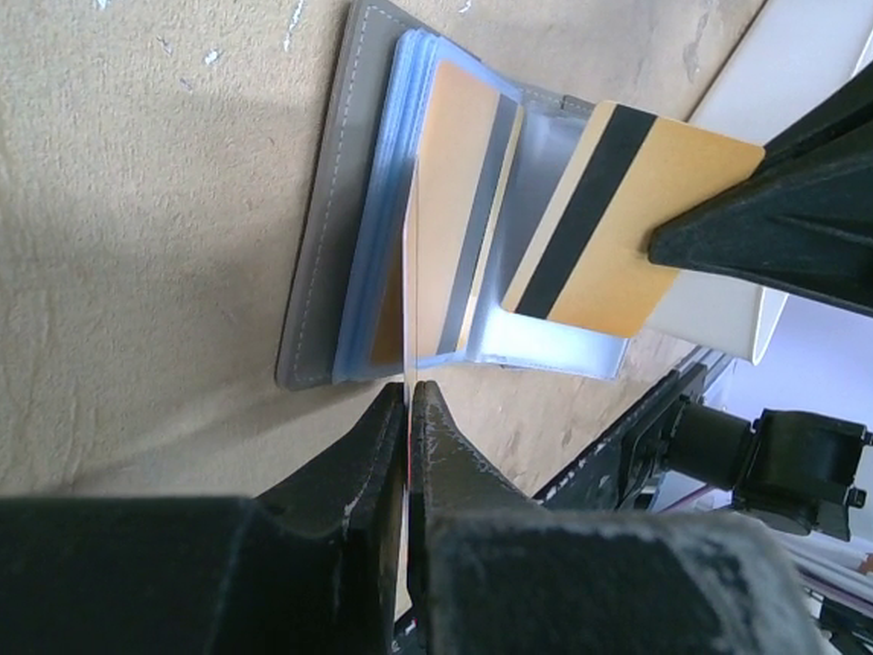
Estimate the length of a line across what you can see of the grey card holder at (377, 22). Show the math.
Physical span ≈ 10.3 cm
Edges: (284, 387), (394, 7)
Apparent span = √((394 - 284)² + (387 - 7)²) = 396 px
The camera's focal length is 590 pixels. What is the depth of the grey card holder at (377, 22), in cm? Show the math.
Distance = focal length · physical span / apparent span = 590 · 10.3 / 396 = 15.3 cm
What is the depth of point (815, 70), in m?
0.364
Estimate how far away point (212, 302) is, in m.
0.138
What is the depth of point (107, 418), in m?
0.124
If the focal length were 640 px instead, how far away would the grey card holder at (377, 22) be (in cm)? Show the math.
Distance = focal length · physical span / apparent span = 640 · 10.3 / 396 = 16.6 cm
